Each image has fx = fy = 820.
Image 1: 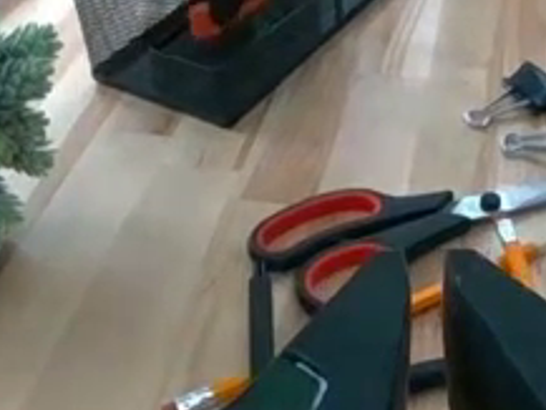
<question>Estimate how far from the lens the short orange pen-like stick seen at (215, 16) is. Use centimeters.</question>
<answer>48.0 cm.</answer>
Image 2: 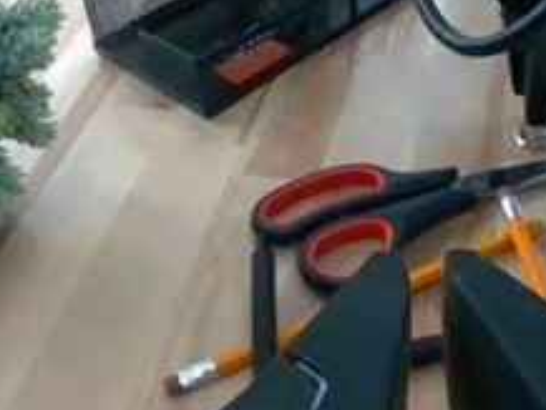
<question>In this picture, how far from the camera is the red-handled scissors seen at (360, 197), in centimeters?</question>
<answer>38.0 cm.</answer>
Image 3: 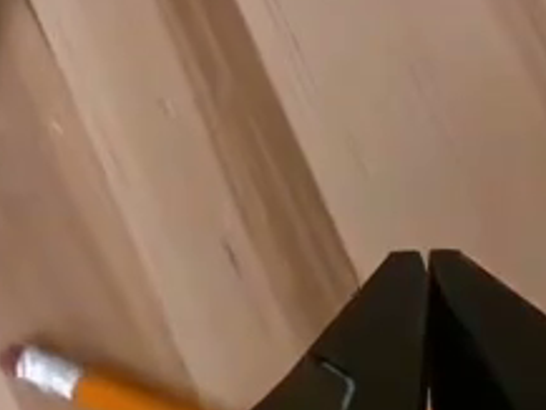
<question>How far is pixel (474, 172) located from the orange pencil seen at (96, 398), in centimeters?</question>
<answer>9.8 cm.</answer>
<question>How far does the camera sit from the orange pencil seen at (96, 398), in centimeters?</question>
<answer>19.0 cm.</answer>
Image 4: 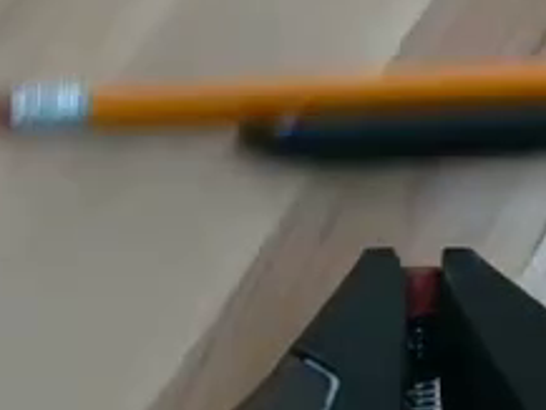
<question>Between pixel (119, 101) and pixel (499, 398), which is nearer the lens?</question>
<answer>Pixel (499, 398).</answer>
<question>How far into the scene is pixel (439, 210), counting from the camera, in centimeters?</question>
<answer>15.3 cm.</answer>
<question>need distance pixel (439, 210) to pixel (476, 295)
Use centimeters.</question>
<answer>6.7 cm.</answer>
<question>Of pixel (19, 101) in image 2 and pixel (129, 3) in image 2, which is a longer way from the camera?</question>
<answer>Pixel (129, 3) in image 2.</answer>
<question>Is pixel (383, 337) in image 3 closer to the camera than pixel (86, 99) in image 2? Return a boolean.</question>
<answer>True</answer>
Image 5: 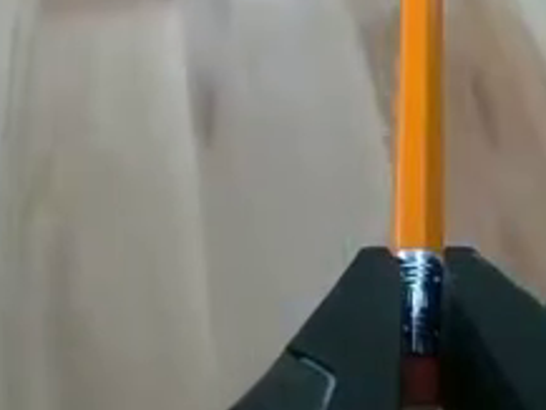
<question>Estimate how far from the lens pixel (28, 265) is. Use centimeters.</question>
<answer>17.7 cm.</answer>
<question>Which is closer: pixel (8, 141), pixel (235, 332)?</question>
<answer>Pixel (235, 332).</answer>
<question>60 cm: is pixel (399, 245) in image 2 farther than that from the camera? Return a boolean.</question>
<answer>False</answer>
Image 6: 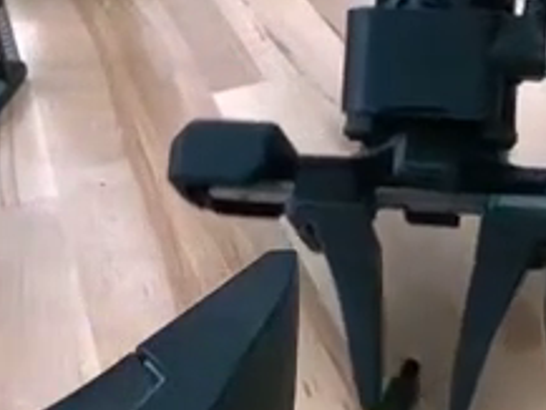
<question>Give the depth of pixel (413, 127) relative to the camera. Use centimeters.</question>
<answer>27.5 cm.</answer>
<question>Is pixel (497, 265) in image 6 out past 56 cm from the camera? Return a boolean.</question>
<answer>False</answer>
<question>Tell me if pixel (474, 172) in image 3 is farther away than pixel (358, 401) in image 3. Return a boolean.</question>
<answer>True</answer>
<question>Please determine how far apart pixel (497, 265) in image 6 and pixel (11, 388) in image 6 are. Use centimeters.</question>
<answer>17.9 cm.</answer>
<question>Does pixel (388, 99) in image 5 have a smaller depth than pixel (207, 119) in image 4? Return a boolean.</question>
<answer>False</answer>
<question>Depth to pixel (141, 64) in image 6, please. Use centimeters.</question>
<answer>47.7 cm.</answer>
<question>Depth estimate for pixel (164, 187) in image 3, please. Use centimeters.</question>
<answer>18.3 cm.</answer>
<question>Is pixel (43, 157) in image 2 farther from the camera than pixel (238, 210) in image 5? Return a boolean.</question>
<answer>True</answer>
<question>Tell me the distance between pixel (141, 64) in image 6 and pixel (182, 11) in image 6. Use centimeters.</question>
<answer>6.6 cm.</answer>
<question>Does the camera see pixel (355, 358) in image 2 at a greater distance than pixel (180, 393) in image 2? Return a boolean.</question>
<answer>False</answer>
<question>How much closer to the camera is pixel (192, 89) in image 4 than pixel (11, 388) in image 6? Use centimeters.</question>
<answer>14.9 cm.</answer>
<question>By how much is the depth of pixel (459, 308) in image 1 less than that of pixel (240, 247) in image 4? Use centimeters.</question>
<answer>6.4 cm.</answer>
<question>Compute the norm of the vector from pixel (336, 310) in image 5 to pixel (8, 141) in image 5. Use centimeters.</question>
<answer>13.4 cm.</answer>
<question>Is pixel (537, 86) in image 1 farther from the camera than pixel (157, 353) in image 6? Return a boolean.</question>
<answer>True</answer>
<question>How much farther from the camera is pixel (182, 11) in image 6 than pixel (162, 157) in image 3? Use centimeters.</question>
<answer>34.2 cm.</answer>
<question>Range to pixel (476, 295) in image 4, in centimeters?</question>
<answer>8.8 cm.</answer>
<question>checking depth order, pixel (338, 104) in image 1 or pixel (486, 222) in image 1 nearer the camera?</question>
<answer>Pixel (486, 222) in image 1.</answer>
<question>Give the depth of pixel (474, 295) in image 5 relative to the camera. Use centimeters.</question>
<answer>8.8 cm.</answer>
